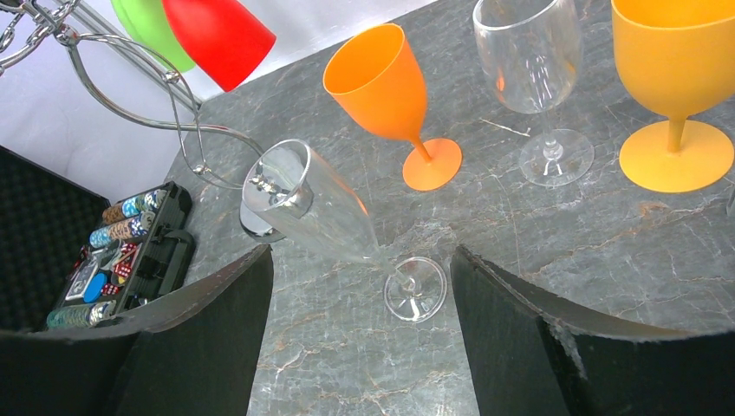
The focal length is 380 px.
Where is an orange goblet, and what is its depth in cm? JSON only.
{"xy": [381, 86], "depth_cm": 31.0}
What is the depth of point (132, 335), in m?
0.061
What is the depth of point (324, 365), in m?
0.388
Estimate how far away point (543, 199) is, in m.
0.355
